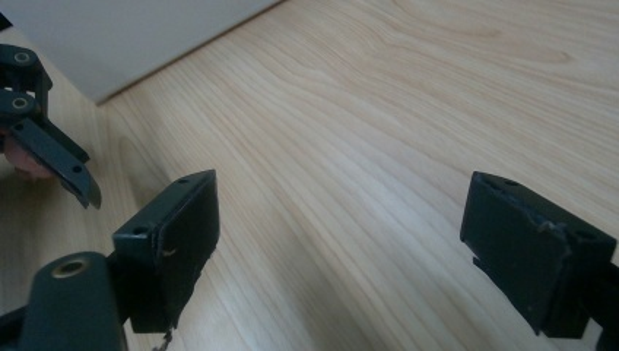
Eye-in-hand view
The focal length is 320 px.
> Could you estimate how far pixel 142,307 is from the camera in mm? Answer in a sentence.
Pixel 142,307 appears at a camera distance of 64 mm.
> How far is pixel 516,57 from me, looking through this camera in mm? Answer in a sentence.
Pixel 516,57 appears at a camera distance of 179 mm.
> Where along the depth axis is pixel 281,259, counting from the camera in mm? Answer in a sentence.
In camera coordinates, pixel 281,259 has a depth of 137 mm.
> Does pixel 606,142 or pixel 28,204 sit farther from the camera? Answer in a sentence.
In terms of distance to the camera, between pixel 606,142 and pixel 28,204 the larger belongs to pixel 28,204.
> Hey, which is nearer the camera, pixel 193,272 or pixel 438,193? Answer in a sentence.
Of pixel 193,272 and pixel 438,193, the shallower in depth is pixel 193,272.
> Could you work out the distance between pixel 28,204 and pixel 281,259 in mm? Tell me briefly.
Straight-line distance, pixel 28,204 to pixel 281,259: 170 mm.
